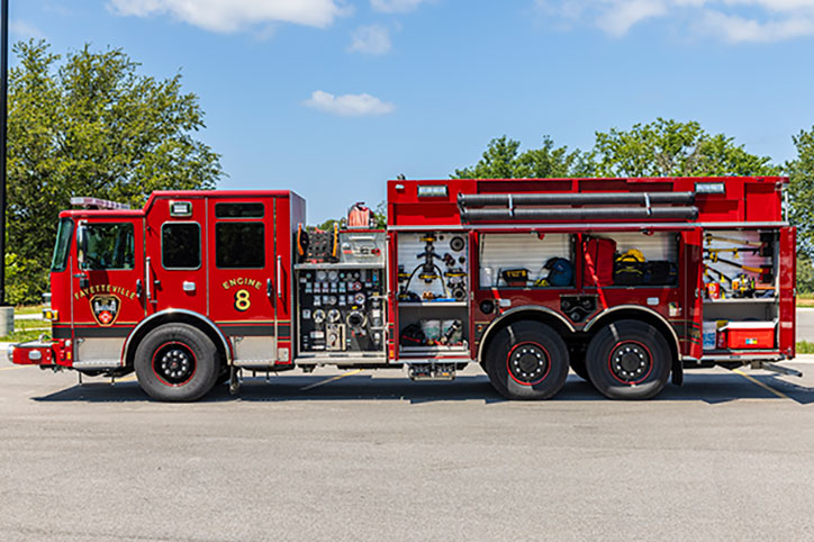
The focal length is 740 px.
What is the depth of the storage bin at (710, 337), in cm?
975.0
